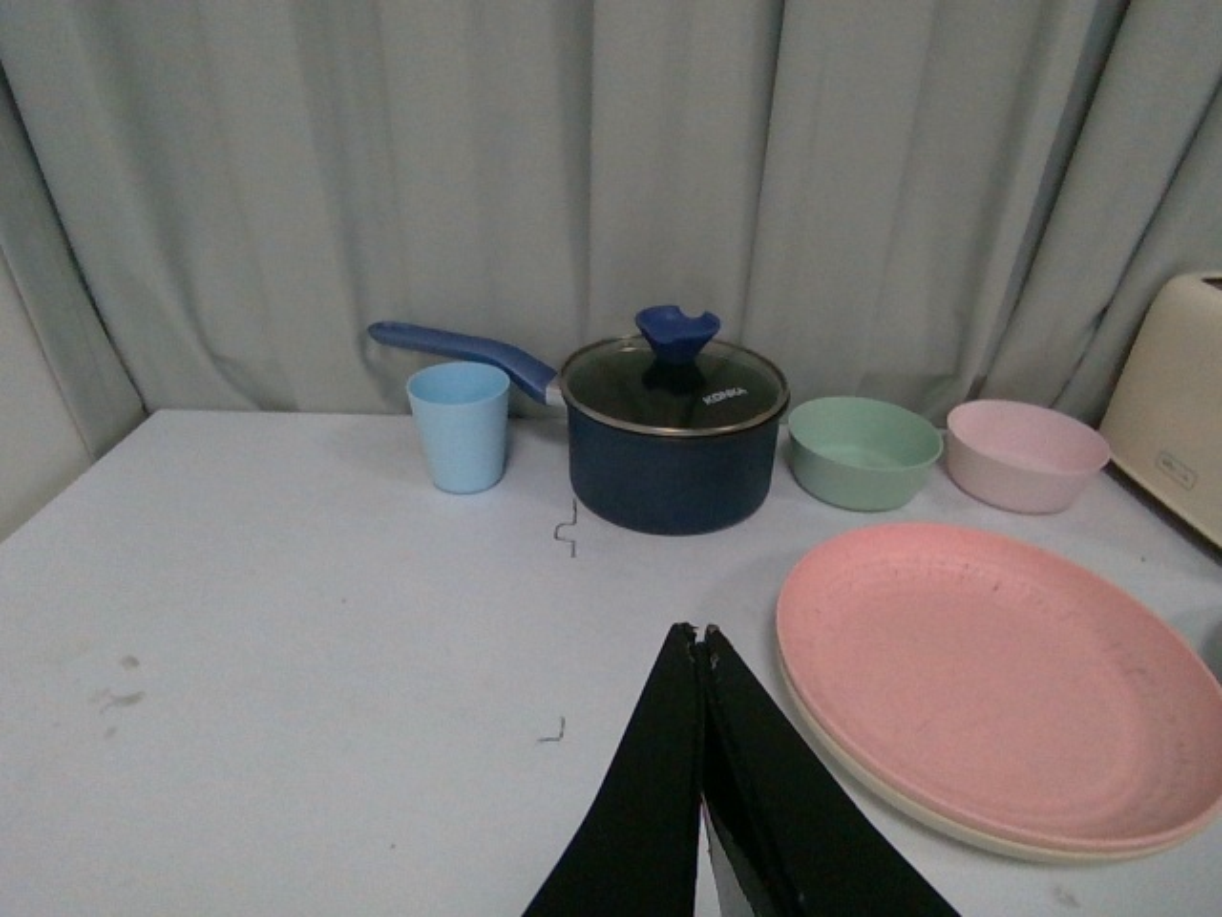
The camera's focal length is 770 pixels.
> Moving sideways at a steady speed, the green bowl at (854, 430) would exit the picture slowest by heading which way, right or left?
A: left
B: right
A
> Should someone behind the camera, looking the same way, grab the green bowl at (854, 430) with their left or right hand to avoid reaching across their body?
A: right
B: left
A
